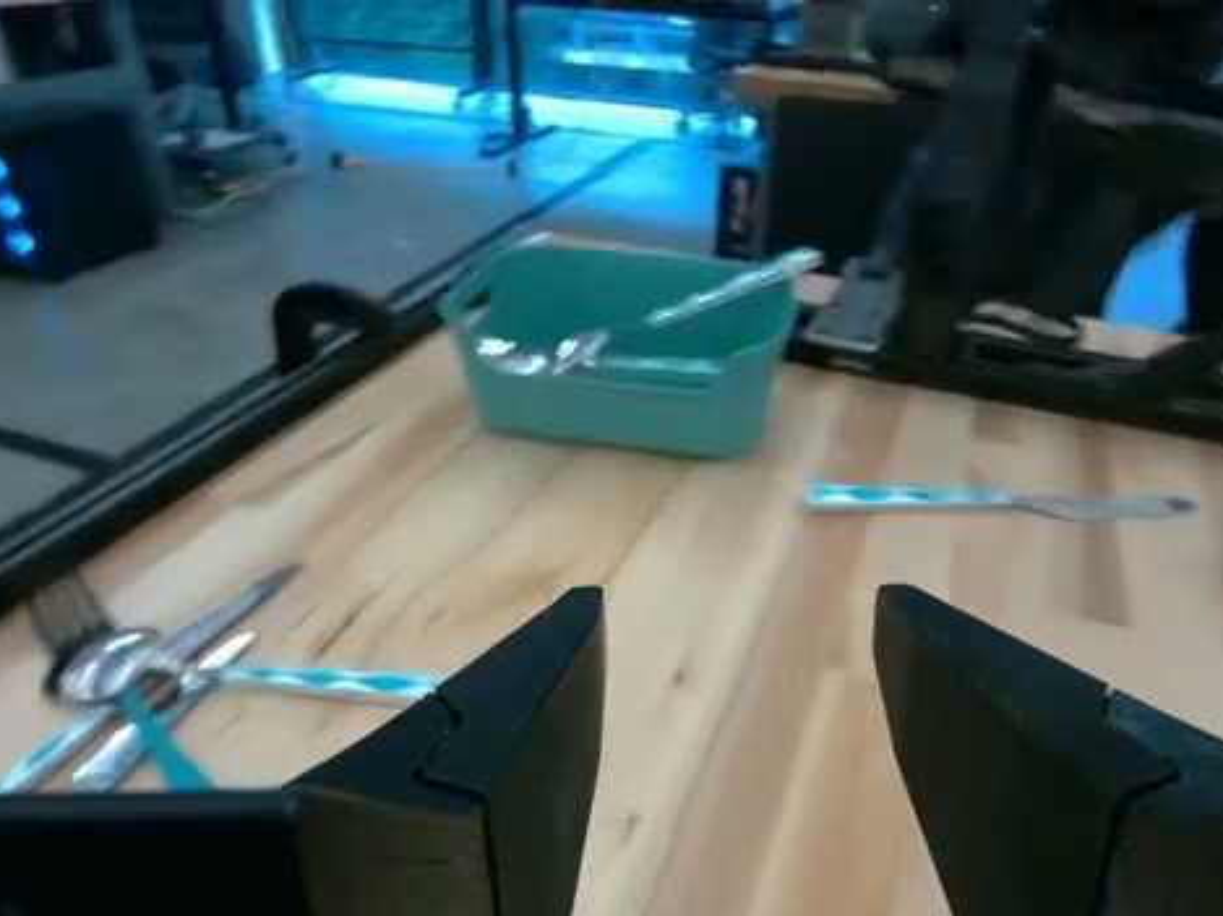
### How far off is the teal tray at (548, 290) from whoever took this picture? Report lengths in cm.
The camera is 58.2 cm from the teal tray at (548, 290).

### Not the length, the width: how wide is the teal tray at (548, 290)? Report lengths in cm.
Something like 19.3 cm.

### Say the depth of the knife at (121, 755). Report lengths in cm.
Depth: 31.8 cm.

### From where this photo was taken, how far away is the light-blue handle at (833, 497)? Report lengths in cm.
Around 47.2 cm.

